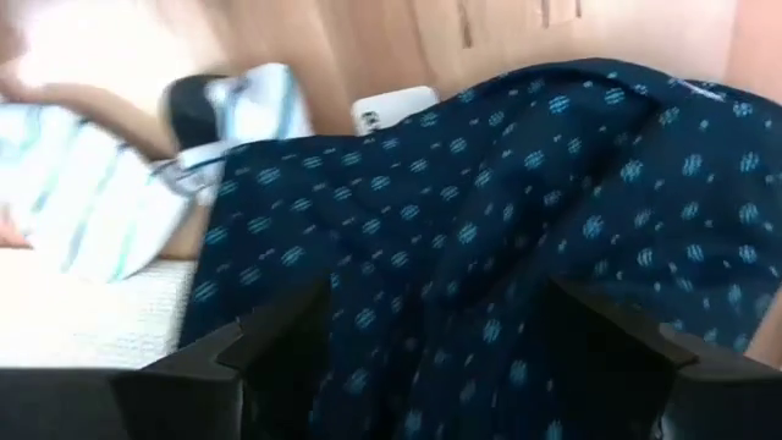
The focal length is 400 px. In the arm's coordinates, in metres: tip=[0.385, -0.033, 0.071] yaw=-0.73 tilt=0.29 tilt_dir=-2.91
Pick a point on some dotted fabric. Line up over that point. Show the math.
Dotted fabric: at (489, 232)
Going straight down, the gripper lands at: (439, 256)
Gap right in the image ≈ 0.015 m
Gap up in the image ≈ 0.006 m
Image right, in the arm's axes = (cos(yaw), sin(yaw)) = (cos(-0.73), sin(-0.73)) = (0.745, -0.667)
Image up, in the arm's axes = (-sin(yaw), cos(yaw)) = (0.667, 0.745)
Move = gap right × image right + gap up × image up = 0.015 × (0.745, -0.667) + 0.006 × (0.667, 0.745) = (0.015, -0.006) m
New position = tip + move = (0.385, -0.033) + (0.015, -0.006) = (0.400, -0.039) m
Length of the move = √(0.015² + (-0.006)²) = 0.016 m
Lined up before moving (within 0.02 m)? 0.016 < 0.02, so yes
